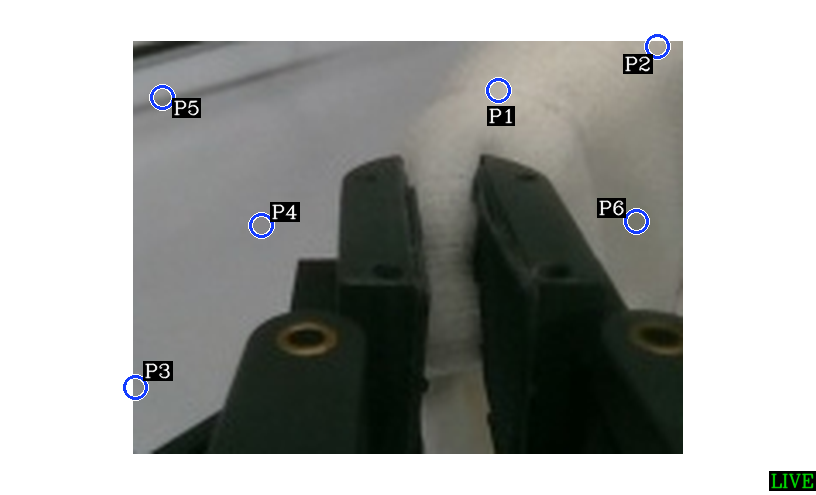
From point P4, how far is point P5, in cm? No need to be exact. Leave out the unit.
6

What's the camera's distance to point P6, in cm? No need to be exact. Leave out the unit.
13

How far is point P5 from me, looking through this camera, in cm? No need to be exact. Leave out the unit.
25

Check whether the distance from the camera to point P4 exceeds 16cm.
yes

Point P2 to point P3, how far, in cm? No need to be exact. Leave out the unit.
14

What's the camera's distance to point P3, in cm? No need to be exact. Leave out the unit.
19

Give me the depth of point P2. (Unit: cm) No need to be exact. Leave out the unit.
13

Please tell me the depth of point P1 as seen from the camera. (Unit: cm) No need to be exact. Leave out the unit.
12

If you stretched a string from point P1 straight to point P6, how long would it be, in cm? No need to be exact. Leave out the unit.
4

